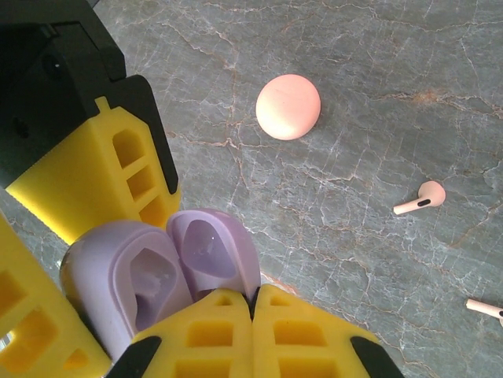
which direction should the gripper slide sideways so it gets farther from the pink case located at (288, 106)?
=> left
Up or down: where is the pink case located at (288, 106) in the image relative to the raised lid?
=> up
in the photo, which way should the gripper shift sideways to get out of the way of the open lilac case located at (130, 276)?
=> right
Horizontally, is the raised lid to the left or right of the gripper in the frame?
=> left
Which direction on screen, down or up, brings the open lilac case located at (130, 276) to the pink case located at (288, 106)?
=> up
